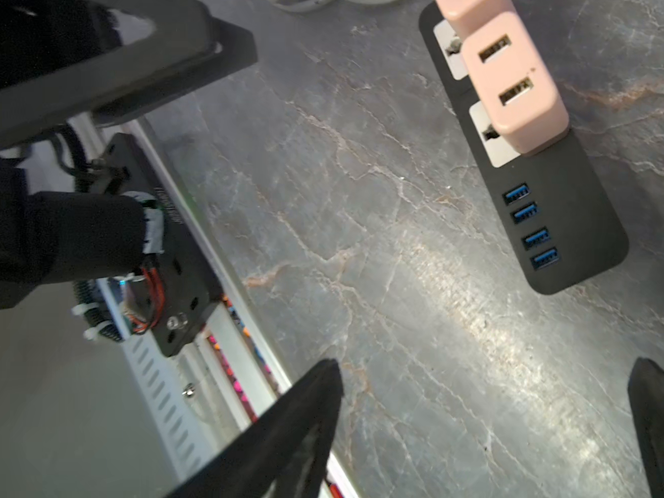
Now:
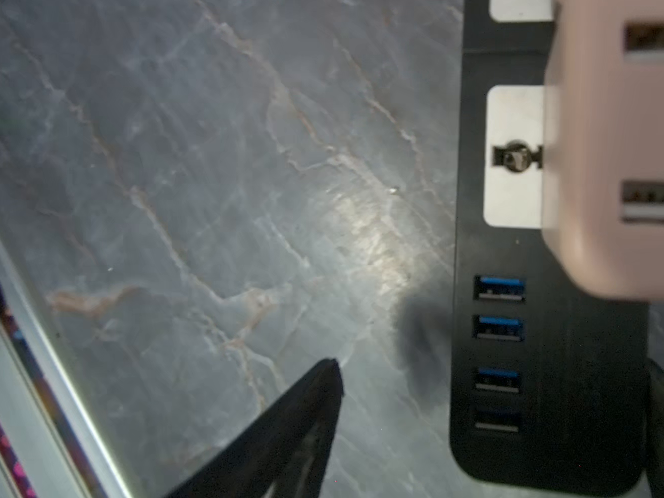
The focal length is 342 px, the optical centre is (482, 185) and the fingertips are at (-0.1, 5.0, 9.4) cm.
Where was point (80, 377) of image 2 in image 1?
[262, 322]
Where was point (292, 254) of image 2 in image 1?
[357, 226]
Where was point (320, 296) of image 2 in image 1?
[374, 245]
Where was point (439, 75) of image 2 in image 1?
[416, 110]
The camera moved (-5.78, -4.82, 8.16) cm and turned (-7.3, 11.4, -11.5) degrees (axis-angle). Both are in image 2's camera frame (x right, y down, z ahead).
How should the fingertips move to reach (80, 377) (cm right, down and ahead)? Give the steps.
Match in image 1: (262, 322)
Lens distortion: small
With the camera's turn undone = (262, 322) rotated by (7.3, -11.4, 11.5) degrees = (138, 234)
Shift in y = 234 − 377 = -143 px
Pixels from centre = 234 − 185 = 49 px
Depth = (focal length × move down − pixels from centre × move ahead) / shift = (342 × (-4.82) − 49 × 8.16) / (-143) = (-1648.44 − 399.84) / (-143) = -2048.28 / (-143) = 14.3 cm
Right of the camera ≈ -16.9 cm
Down from the camera ≈ 7.5 cm
Offset = (right, down, depth) − fingertips = (-16.9, 7.5, 14.3) − (-0.1, 5.0, 9.4) = (-16.8, 2.5, 4.9) cm
Is that point where the fingertips would close? no
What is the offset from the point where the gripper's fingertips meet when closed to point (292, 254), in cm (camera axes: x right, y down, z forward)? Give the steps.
Match in image 1: (357, 226)
Lens distortion: small
With the camera's turn undone = (357, 226) rotated by (7.3, -11.4, 11.5) degrees = (272, 149)
Shift in y = 149 − 254 = -105 px
Pixels from centre = 149 − 185 = -36 px
Depth = (focal length × move down − pixels from centre × move ahead) / shift = (342 × (-4.82) − (-36) × 8.16) / (-105) = (-1648.44 − (-293.76)) / (-105) = -1354.68 / (-105) = 12.9 cm
Right of the camera = (x − centre x) × depth / focal length = (292 − 482) × 12.9 / 342 = -7.2 cm
Down from the camera = (y − centre y) × depth / focal length = (254 − 185) × 12.9 / 342 = 2.6 cm
Offset = (right, down, depth) − fingertips = (-7.2, 2.6, 12.9) − (-0.1, 5.0, 9.4) = (-7.1, -2.4, 3.5) cm
Is that point where the fingertips would close? no
